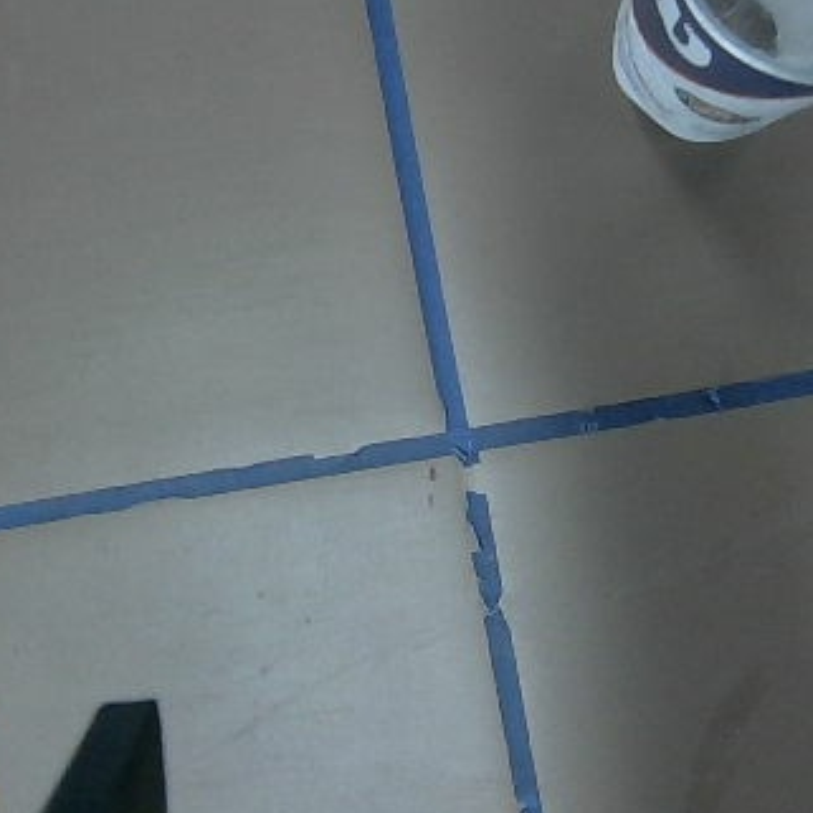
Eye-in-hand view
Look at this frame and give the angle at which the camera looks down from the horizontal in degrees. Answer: Approximately 80°
